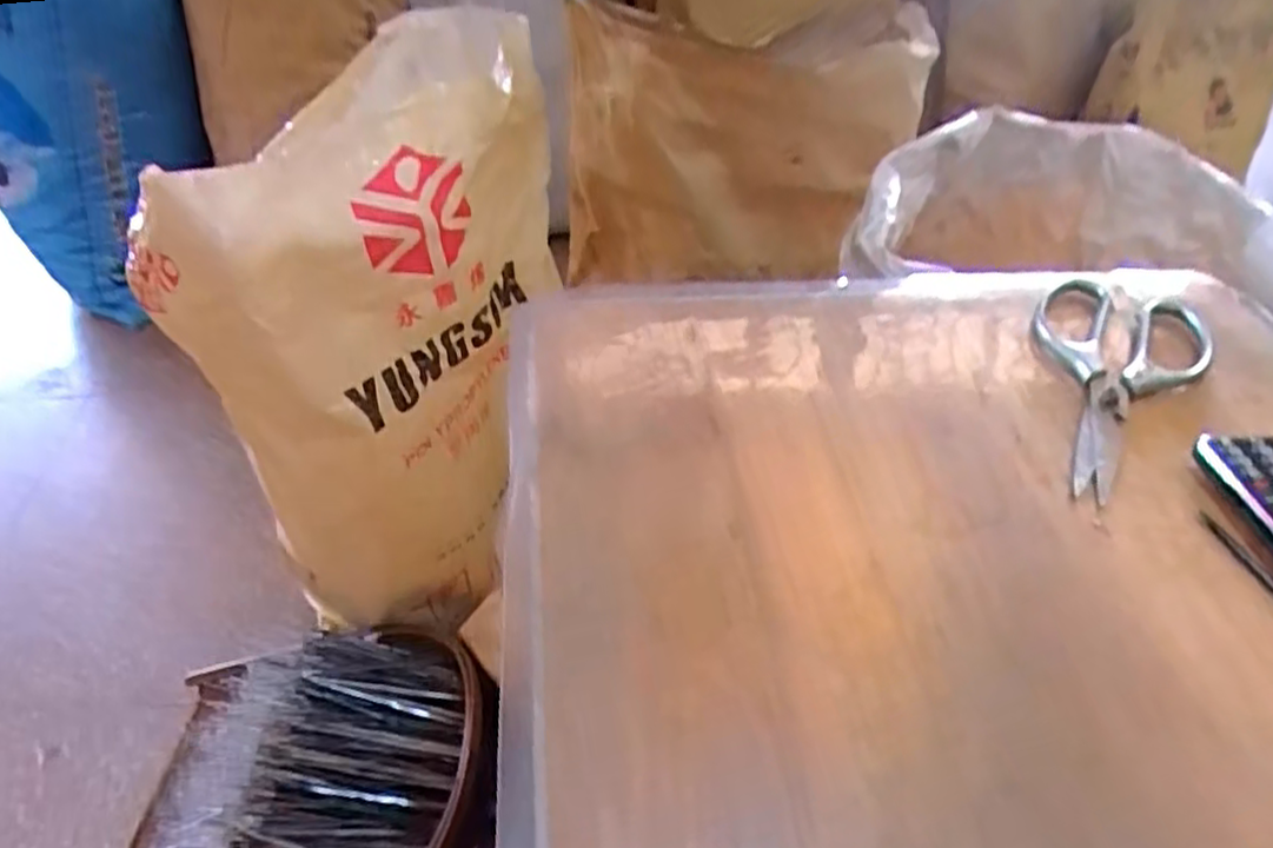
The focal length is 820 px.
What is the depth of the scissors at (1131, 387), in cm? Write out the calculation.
Edge pixels: (1099, 283), (1099, 509)
Real size across the line of sight ≈ 12.8 cm
Size in pixels = 509 − 283 = 226 px
Distance from the camera = focal length × real size / size in pixels = 820 × 12.8 / 226 = 46.4 cm
